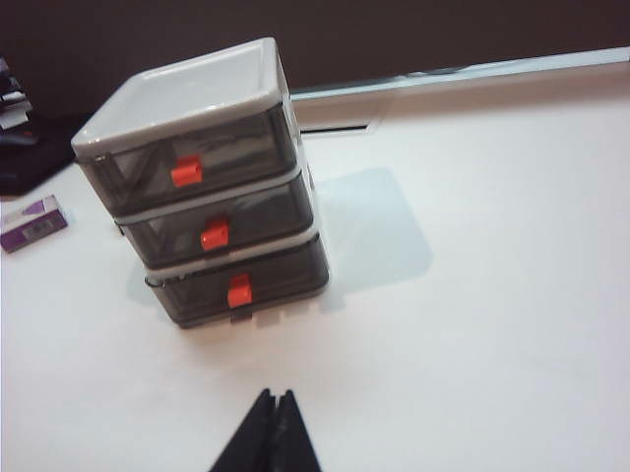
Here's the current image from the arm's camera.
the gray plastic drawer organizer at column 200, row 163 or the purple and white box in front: The gray plastic drawer organizer
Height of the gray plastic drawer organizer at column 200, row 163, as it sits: 156 millimeters
